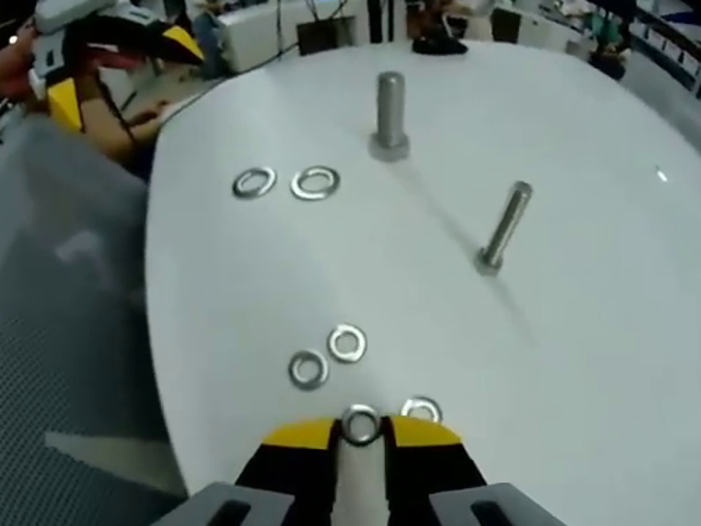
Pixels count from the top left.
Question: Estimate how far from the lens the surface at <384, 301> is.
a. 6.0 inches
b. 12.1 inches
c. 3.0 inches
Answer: a

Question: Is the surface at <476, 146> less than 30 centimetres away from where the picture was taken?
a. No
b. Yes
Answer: b

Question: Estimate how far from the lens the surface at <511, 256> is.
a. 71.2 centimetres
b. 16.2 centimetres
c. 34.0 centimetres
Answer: b

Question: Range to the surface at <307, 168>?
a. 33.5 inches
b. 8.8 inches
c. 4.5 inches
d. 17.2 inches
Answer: b

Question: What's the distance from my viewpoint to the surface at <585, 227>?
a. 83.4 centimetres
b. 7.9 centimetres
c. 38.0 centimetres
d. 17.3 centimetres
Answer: d

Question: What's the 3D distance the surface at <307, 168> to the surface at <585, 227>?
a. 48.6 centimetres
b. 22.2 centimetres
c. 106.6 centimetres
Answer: b

